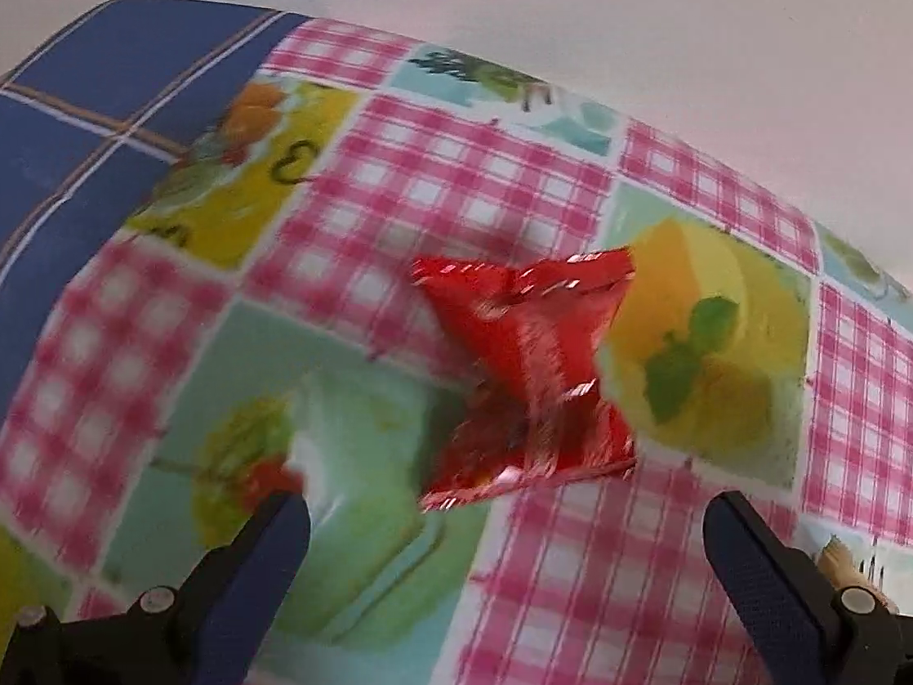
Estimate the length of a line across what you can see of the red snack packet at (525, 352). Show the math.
Real size ≈ 6.4 cm
Edge pixels: (522, 268), (531, 482)
Size in pixels = √((531 - 522)² + (482 - 268)²) = 214 px
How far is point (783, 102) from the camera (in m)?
0.21
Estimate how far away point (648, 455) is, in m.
0.18
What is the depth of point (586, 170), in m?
0.22
